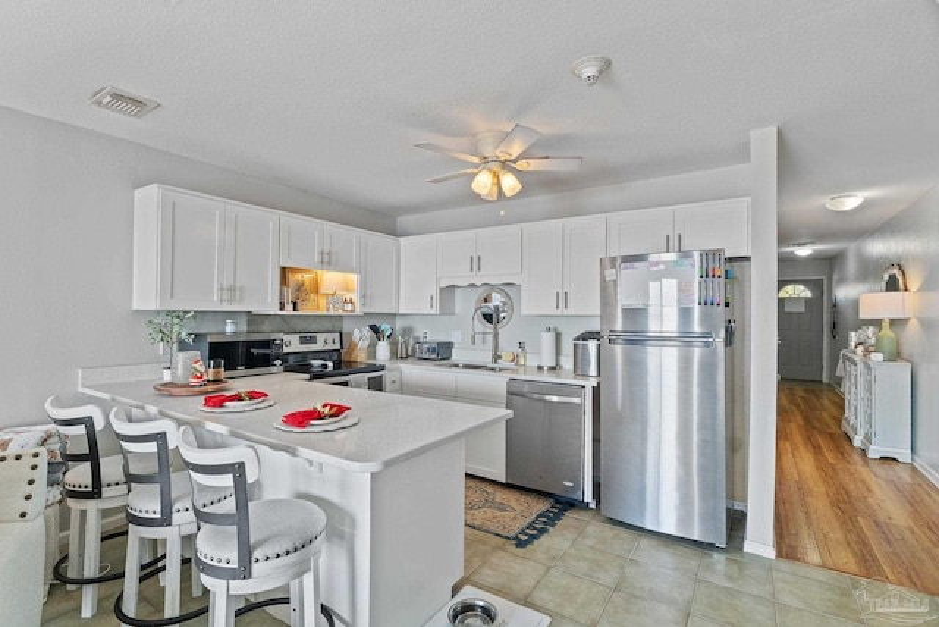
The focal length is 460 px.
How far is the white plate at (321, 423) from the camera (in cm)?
182.5
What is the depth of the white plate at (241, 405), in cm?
216.6
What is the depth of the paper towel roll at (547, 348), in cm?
400.4
